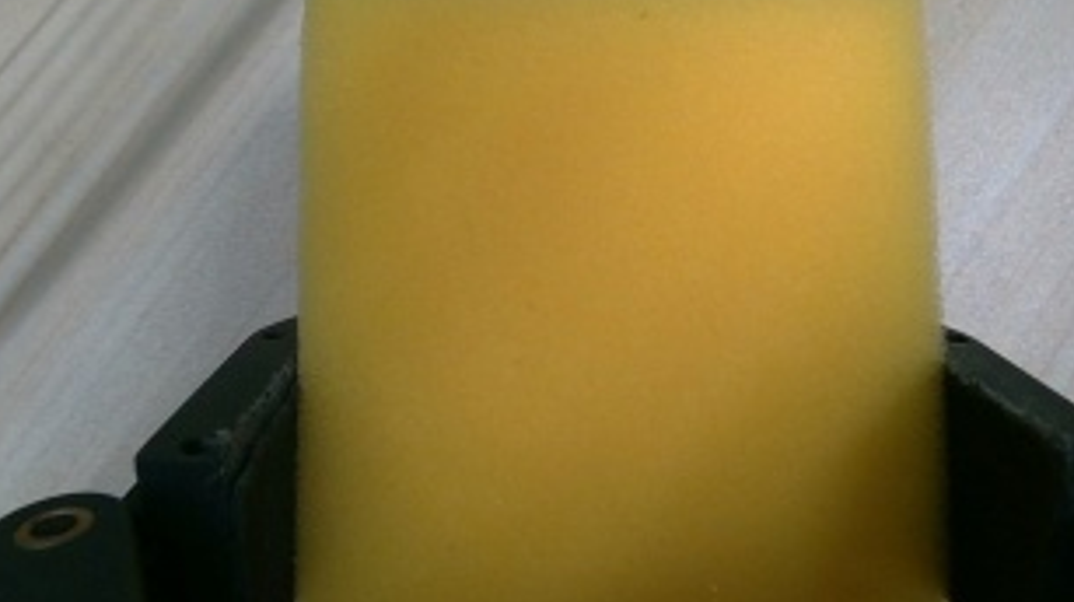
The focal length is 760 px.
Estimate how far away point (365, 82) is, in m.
0.077
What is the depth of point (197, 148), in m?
0.117
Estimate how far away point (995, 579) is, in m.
0.073
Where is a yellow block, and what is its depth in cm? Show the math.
Position in the image: (620, 491)
Edge pixels: (302, 351), (939, 351)
Apparent size = 939 - 302 = 637 px
Physical size: about 6.6 cm
Distance = focal length * physical size / apparent size = 760 * 6.6 / 637 = 7.9 cm
